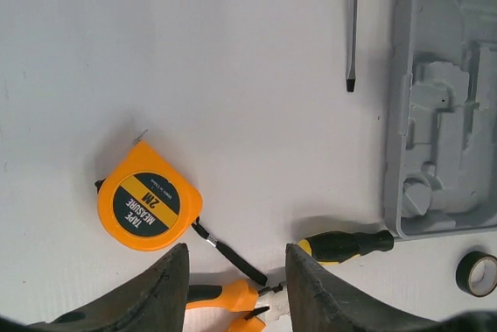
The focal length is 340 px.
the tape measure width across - 6 cm
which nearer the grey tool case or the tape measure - the tape measure
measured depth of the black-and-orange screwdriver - 25 cm
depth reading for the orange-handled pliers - 25 cm
